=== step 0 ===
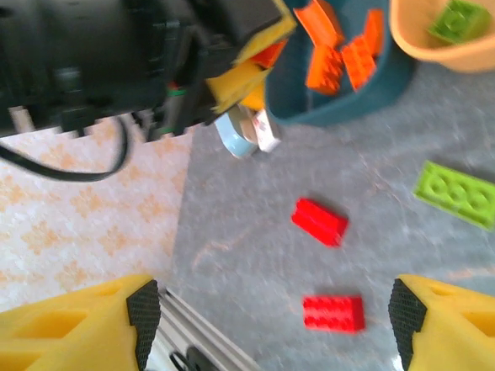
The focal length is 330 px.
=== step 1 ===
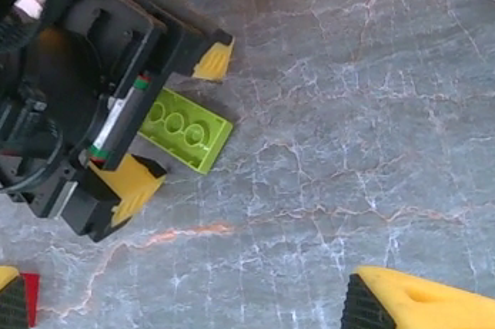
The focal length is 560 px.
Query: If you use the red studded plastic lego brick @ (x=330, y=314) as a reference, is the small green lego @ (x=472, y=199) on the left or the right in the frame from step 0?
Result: right
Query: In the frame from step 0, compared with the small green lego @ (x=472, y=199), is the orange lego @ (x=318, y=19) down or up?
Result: up
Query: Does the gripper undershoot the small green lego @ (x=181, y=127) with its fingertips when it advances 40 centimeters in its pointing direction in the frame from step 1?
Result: no
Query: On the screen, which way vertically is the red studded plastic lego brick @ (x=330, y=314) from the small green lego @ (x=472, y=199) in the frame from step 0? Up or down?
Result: down
